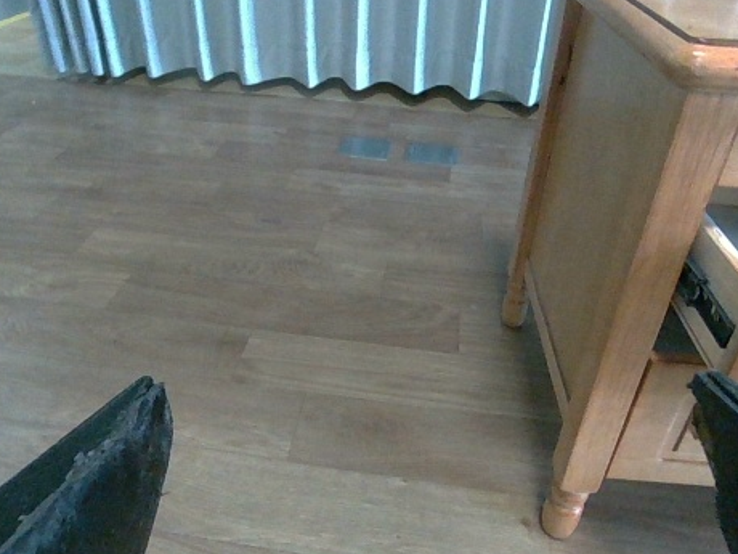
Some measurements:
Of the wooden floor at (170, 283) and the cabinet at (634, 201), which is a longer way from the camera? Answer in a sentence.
The wooden floor is deeper.
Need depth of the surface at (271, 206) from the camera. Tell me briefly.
132.4 cm.
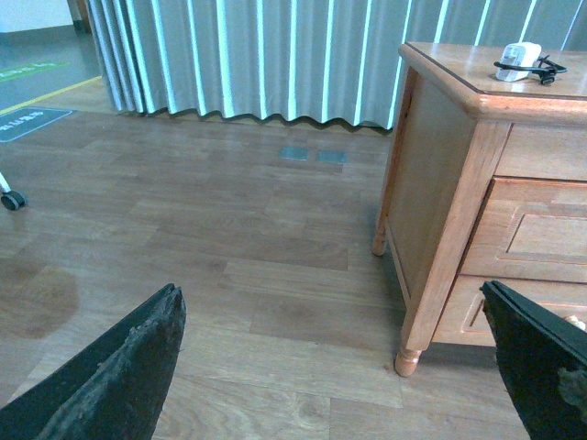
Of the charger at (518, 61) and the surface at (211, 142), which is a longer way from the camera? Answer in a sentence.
The surface at (211, 142) is deeper.
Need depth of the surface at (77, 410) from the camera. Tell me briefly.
5.8 cm.
